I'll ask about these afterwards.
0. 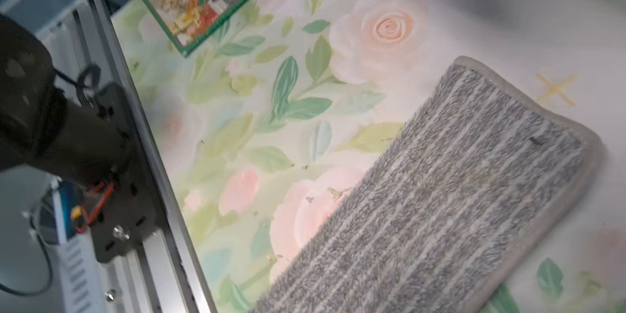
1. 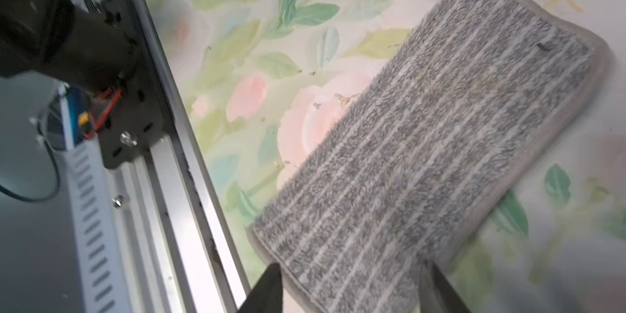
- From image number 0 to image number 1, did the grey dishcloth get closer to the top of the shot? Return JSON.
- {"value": "yes"}
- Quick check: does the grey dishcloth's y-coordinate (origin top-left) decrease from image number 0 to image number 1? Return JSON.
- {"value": "yes"}
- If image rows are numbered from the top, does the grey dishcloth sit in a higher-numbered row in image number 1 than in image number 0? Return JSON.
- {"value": "no"}
